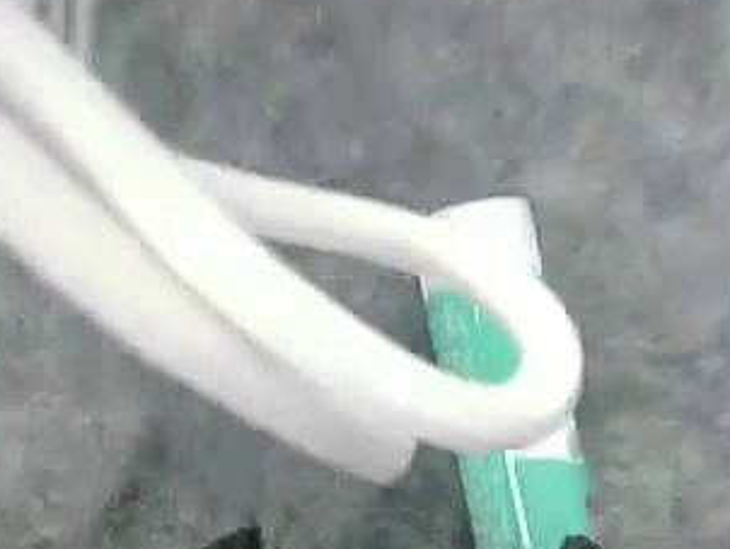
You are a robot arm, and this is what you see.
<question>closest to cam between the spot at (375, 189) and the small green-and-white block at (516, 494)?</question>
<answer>The small green-and-white block at (516, 494), it seems.</answer>
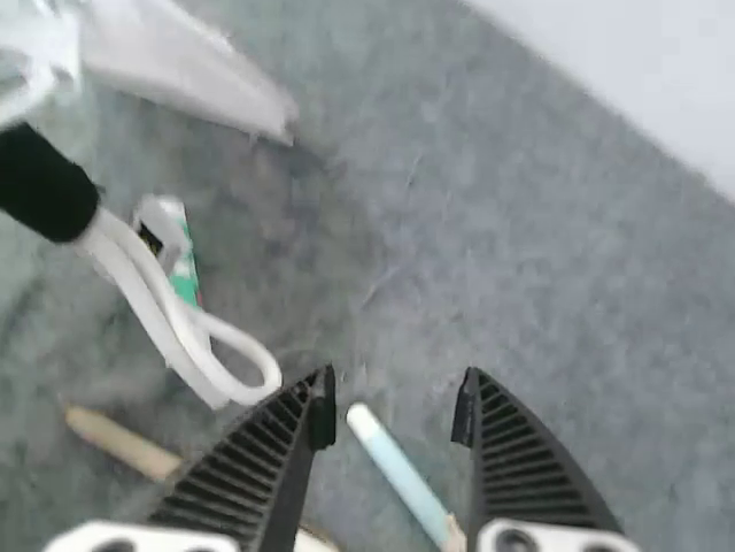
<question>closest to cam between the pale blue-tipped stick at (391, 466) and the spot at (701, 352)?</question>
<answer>The pale blue-tipped stick at (391, 466), it seems.</answer>
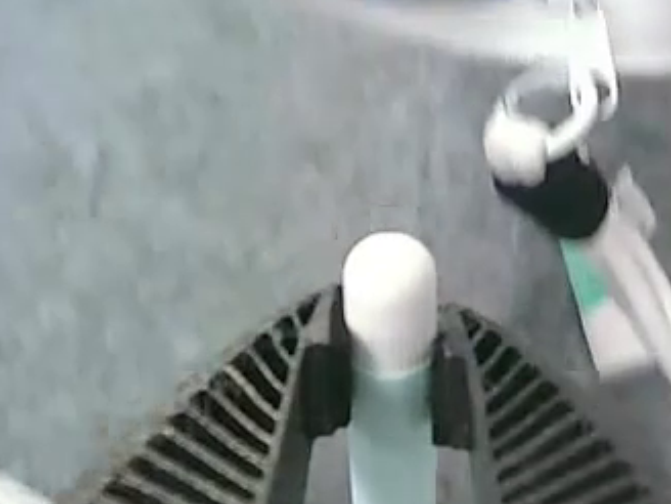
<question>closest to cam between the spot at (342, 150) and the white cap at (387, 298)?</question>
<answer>The white cap at (387, 298), it seems.</answer>
